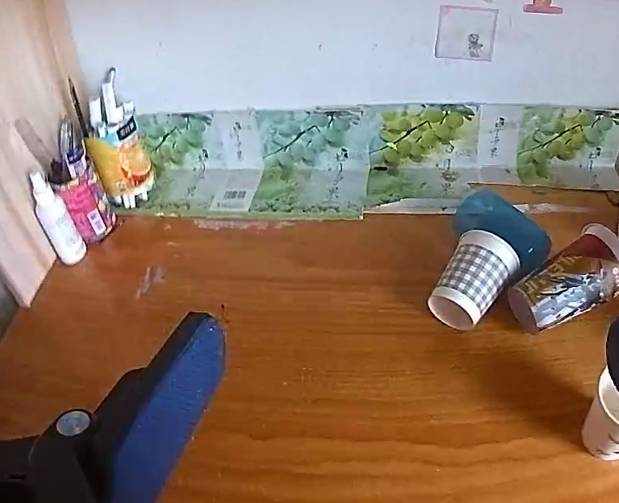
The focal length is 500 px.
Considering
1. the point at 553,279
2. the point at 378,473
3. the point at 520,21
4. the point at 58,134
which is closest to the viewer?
the point at 378,473

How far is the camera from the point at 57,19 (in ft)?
1.90

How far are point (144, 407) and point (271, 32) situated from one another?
0.58m

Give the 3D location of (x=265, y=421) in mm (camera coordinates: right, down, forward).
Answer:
(-46, 159, 446)

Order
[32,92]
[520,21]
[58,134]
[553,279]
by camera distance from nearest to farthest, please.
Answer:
[553,279], [520,21], [32,92], [58,134]

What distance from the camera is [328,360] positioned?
487 mm

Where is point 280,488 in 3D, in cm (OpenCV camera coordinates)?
(-3.3, 20.5, 39.7)

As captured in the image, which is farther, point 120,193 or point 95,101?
point 120,193

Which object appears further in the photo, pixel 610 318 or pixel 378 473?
pixel 610 318

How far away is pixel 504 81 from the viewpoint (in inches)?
22.59

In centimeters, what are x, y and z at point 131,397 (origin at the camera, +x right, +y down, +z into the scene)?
(-3.5, 2.9, 9.0)

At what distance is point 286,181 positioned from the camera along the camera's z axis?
2.312 ft

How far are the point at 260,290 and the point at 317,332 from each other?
9.1cm

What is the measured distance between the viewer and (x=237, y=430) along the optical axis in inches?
17.46

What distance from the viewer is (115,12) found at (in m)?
0.59

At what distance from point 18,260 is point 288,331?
0.37m

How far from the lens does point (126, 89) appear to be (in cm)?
67.7

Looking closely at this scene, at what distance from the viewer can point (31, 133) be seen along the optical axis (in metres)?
0.57

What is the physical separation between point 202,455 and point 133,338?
0.554ft

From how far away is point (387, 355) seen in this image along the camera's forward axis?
0.48 meters

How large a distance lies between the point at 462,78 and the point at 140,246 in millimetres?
481

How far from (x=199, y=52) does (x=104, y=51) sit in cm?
15.6

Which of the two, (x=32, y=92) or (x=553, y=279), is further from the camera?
(x=32, y=92)
